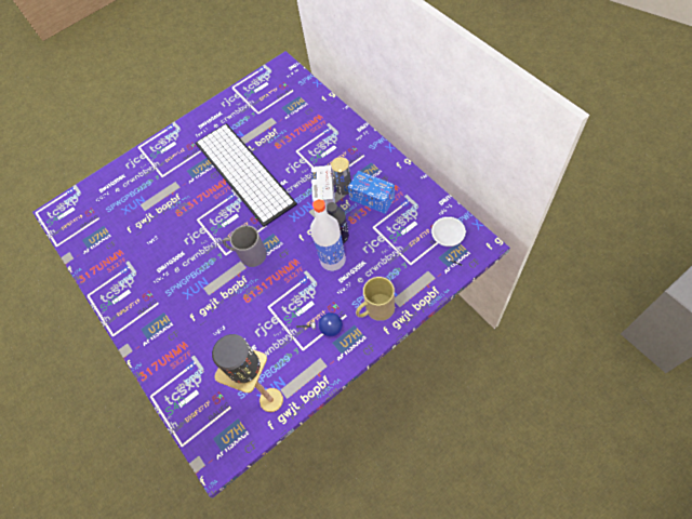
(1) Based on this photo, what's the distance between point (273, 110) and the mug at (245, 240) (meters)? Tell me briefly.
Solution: Around 0.54 m.
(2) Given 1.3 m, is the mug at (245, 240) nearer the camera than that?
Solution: No.
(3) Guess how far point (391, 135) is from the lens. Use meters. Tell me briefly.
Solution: Looks like 2.00 m.
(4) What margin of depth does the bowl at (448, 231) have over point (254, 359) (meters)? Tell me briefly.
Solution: Approximately 0.51 m.
